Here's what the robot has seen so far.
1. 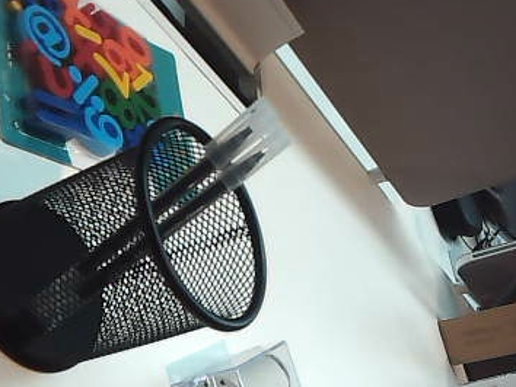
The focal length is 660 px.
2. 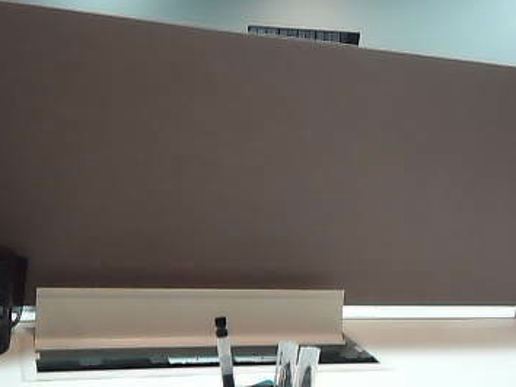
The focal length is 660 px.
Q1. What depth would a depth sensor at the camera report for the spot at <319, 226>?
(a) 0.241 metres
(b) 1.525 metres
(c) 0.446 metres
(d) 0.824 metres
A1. (d) 0.824 metres

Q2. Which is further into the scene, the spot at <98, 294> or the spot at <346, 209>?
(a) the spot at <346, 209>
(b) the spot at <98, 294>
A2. (a) the spot at <346, 209>

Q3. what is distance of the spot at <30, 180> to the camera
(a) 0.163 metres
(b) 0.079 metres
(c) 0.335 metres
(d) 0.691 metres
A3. (d) 0.691 metres

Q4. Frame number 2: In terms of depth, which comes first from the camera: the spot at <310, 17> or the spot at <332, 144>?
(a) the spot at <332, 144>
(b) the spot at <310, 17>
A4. (a) the spot at <332, 144>

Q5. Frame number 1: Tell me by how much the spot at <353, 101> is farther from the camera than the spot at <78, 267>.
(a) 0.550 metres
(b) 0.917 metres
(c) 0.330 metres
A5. (a) 0.550 metres

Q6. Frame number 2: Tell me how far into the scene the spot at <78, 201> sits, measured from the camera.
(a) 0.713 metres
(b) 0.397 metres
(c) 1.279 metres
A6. (a) 0.713 metres

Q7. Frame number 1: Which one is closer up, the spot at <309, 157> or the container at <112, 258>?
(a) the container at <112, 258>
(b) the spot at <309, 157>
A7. (a) the container at <112, 258>

